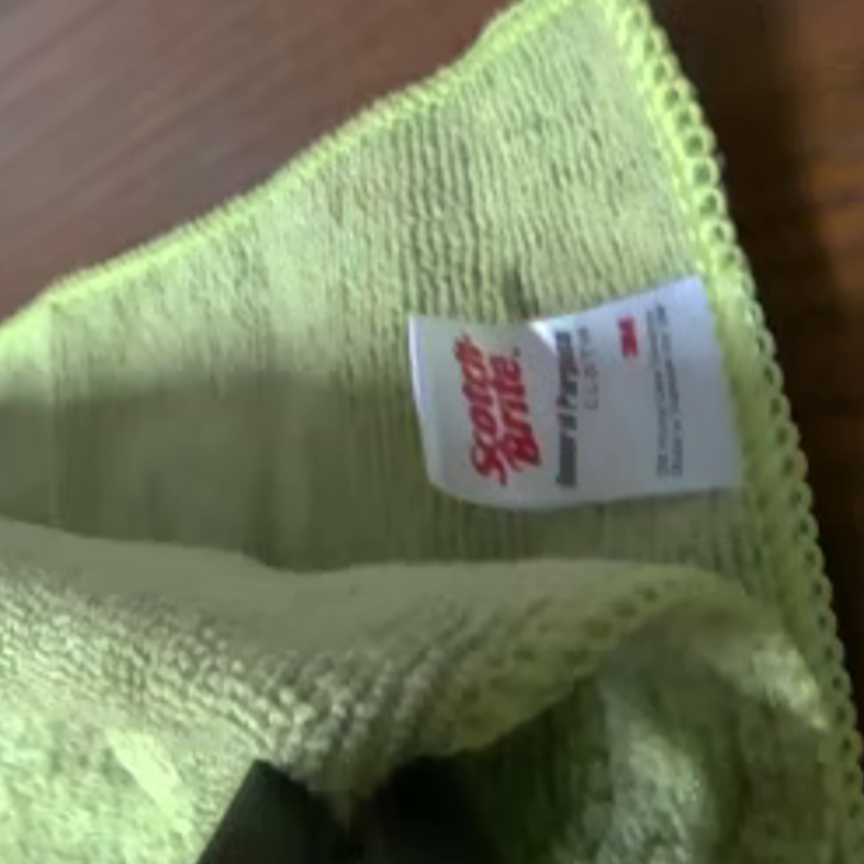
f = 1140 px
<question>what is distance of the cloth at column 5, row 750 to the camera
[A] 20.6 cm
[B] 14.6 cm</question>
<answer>[A] 20.6 cm</answer>
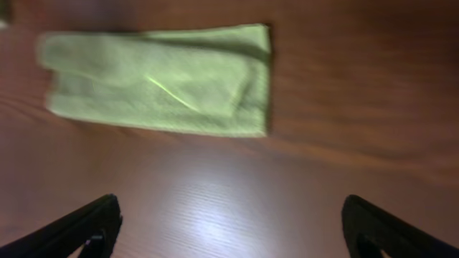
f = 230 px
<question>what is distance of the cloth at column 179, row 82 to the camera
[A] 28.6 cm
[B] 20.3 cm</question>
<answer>[A] 28.6 cm</answer>
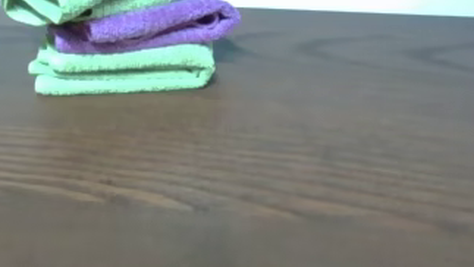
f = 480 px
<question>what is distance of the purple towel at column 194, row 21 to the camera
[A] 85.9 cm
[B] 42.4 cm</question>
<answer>[B] 42.4 cm</answer>
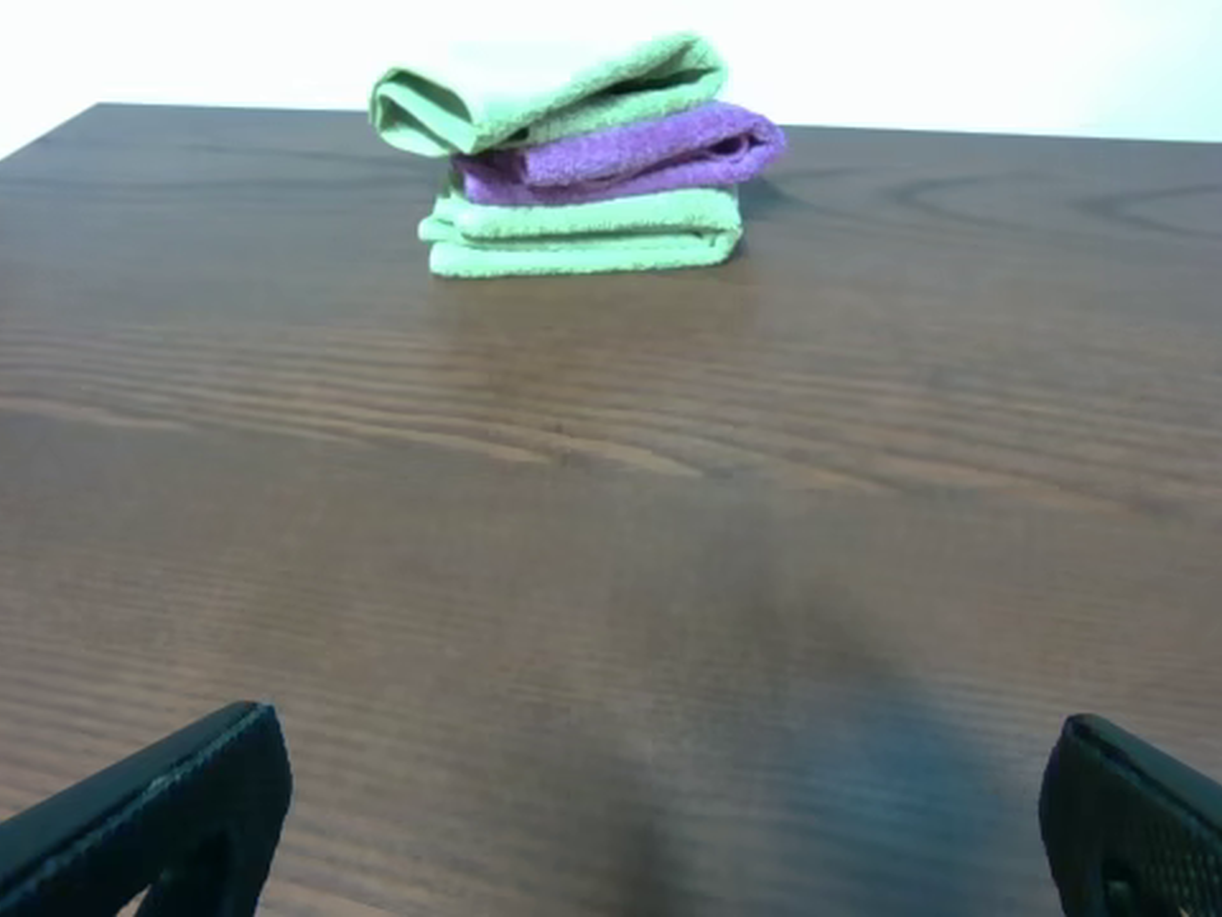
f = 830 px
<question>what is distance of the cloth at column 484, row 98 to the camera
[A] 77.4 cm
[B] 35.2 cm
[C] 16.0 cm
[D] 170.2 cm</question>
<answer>[B] 35.2 cm</answer>
